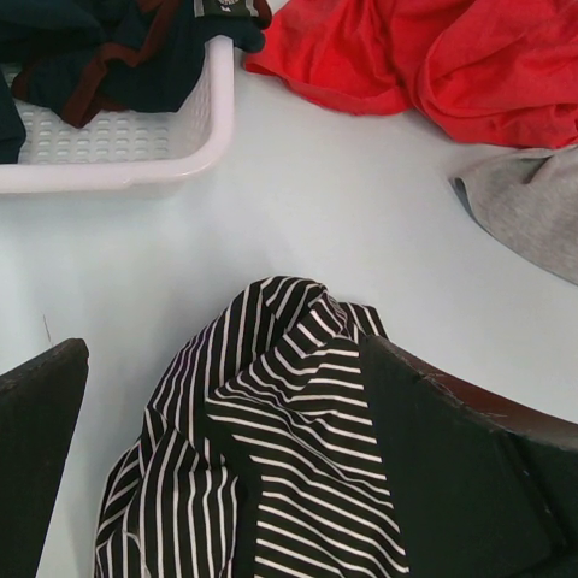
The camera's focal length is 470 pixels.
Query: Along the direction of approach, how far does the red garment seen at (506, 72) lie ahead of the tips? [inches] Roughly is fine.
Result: Around 11 in forward.
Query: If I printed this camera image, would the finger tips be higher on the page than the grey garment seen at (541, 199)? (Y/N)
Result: N.
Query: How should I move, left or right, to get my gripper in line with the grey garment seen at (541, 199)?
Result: Easy: right.
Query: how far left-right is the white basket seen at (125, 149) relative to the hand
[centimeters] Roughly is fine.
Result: It's 8 cm to the left.
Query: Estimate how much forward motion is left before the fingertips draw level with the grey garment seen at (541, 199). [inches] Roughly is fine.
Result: 9 in in the pointing direction.
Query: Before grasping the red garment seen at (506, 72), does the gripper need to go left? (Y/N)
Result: N
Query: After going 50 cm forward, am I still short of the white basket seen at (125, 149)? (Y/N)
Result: N
